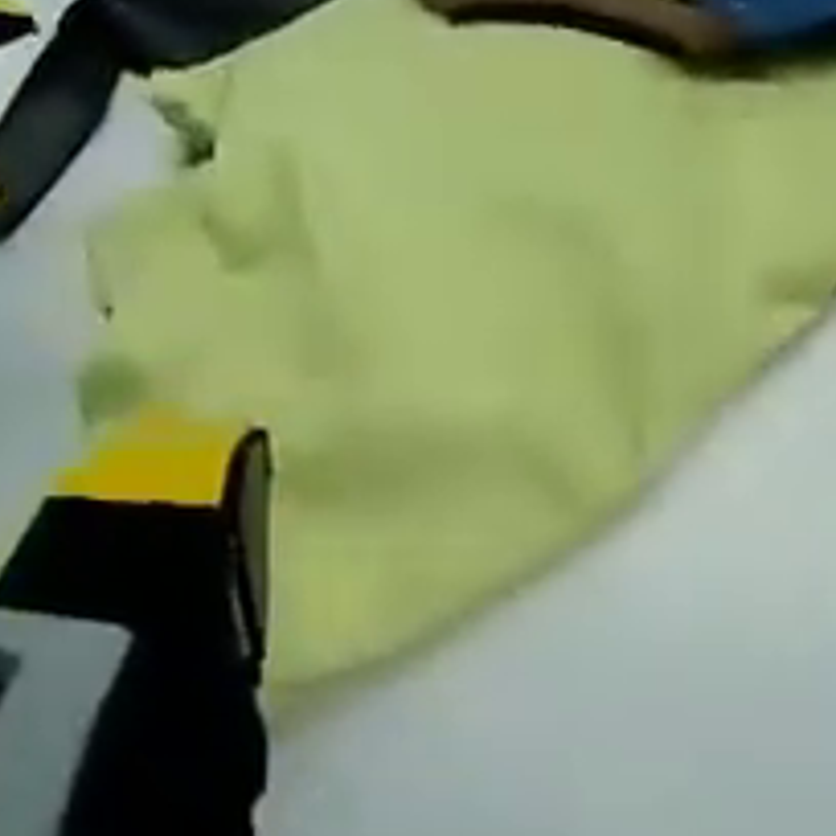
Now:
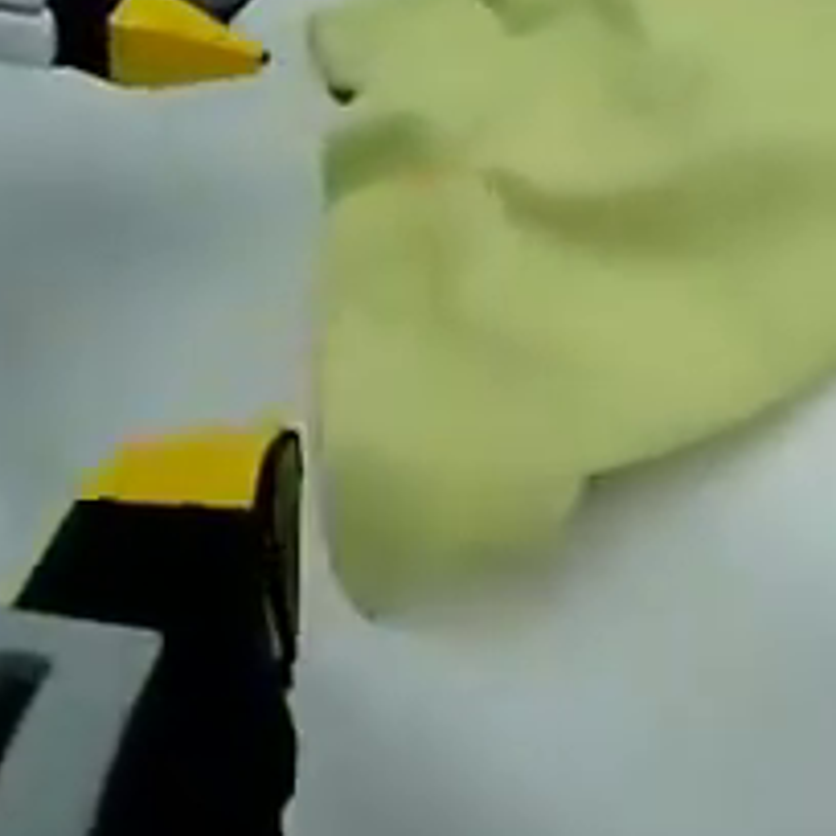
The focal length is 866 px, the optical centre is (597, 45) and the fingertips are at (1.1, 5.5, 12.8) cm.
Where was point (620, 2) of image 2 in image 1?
[314, 246]
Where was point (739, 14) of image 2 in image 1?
[420, 258]
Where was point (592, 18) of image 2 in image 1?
[296, 258]
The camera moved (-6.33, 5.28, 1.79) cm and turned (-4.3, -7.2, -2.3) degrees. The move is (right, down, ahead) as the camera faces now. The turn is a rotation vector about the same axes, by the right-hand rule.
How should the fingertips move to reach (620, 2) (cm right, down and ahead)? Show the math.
Same point in image 1: (314, 246)
Lens distortion: too large to triangulate
Depth ≈ 24.0 cm
Right of the camera = (x − centre x) × depth / focal length = (620 − 597) × 24.0 / 866 = 0.6 cm
Down from the camera = (y − centre y) × depth / focal length = (2 − 45) × 24.0 / 866 = -1.2 cm
Offset = (right, down, depth) − fingertips = (0.6, -1.2, 24.0) − (1.1, 5.5, 12.8) = (-0.5, -6.7, 11.2) cm
Would closing now pinch that exact spot? no
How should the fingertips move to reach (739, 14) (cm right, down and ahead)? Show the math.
Same point in image 1: (420, 258)
Lens distortion: small
Corrected for the turn = (420, 258) rotated by (4.3, 7.2, 2.3) degrees = (526, 182)
Shift in x = 526 − 739 = -213 px
Pixels from centre = 526 − 597 = -71 px
Depth = (focal length × move right − pixels from centre × move ahead) / shift = (866 × (-6.33) − (-71) × 1.79) / (-213) = (-5481.78 − (-127.09)) / (-213) = -5354.69 / (-213) = 25.1 cm
Right of the camera = (x − centre x) × depth / focal length = (739 − 597) × 25.1 / 866 = 4.1 cm
Down from the camera = (y − centre y) × depth / focal length = (14 − 45) × 25.1 / 866 = -0.9 cm
Offset = (right, down, depth) − fingertips = (4.1, -0.9, 25.1) − (1.1, 5.5, 12.8) = (3.0, -6.4, 12.3) cm
Would closing now pinch that exact spot? no
